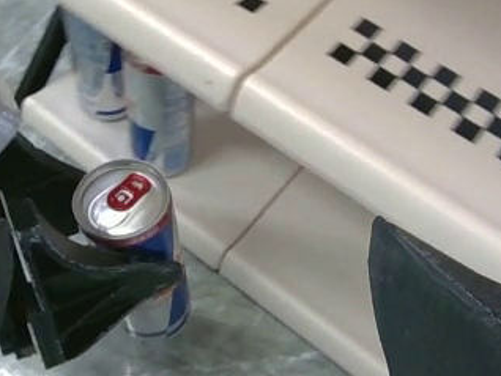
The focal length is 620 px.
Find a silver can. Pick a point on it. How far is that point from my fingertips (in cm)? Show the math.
Where the fingertips would meet: pixel (186, 235), depth ≈ 14.9 cm
Silver can: pixel (159, 106), depth ≈ 44.3 cm
Forward = object depth − fingertip depth = 44.3 − 14.9 = 29.4 cm
Right of the fingertips ≈ -2.9 cm
Down from the fingertips ≈ -5.6 cm
Total distance = √(forward² + right² + down²) = √(29.4² + (-2.9)² + (-5.6)²) = 30.1 cm
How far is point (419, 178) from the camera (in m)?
0.285
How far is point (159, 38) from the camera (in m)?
0.331
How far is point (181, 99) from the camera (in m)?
0.444
